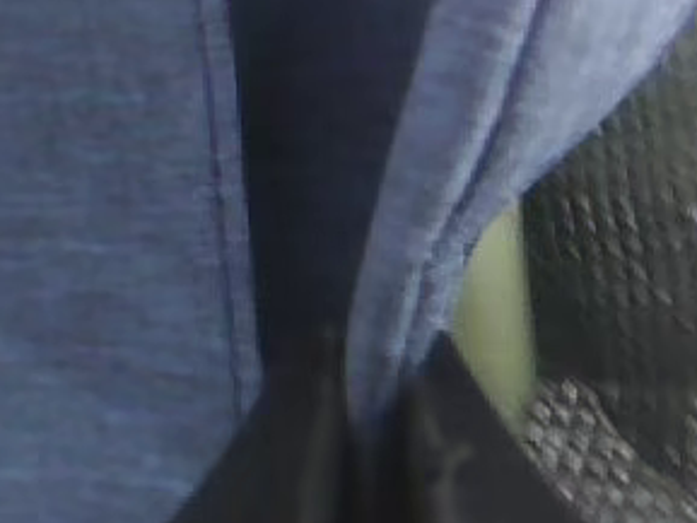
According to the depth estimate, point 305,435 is 9.7 centimeters from the camera.
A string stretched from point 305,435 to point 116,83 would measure 3.6 centimeters.
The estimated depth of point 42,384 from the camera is 11.3 centimeters.
